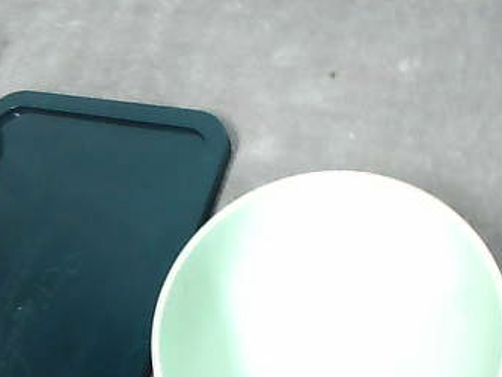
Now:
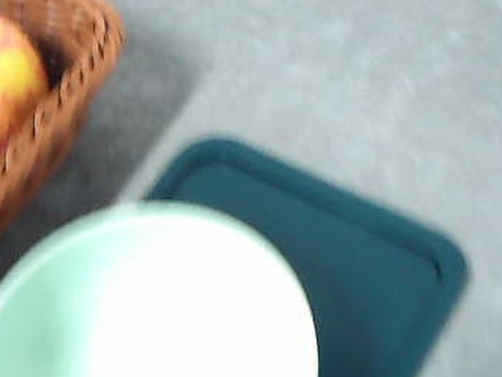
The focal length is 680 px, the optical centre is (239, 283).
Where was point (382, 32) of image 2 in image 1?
out of view
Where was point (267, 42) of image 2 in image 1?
[49, 10]
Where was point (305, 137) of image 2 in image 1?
[88, 73]
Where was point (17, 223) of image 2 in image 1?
out of view
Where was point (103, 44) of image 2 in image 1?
out of view
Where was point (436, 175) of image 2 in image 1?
[198, 69]
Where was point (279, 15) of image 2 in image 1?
out of view
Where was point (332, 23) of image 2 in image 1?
out of view
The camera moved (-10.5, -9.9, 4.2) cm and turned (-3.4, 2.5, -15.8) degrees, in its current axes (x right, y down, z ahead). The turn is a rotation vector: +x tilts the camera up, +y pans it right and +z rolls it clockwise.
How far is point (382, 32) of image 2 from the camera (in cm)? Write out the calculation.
Same point in image 1: out of view, so can't triangulate
Estimated depth ~ 39.4 cm
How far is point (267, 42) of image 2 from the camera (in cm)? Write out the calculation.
Same point in image 1: (49, 10)
Lens distortion: small
With the camera's turn undone = (49, 10) rotated by (3.4, -2.5, 15.8) degrees = (102, -89)
Parallax in x = 102 - 267 = -165 px
Pixels from centre = 102 - 239 = -137 px
Depth = (focal length * move right - pixels from centre * move ahead) / parallax = (680 * (-10.5) - (-137) * 4.2) / (-165) = (-7140 - (-575.4)) / (-165) = -6564.6 / (-165) = 39.8 cm
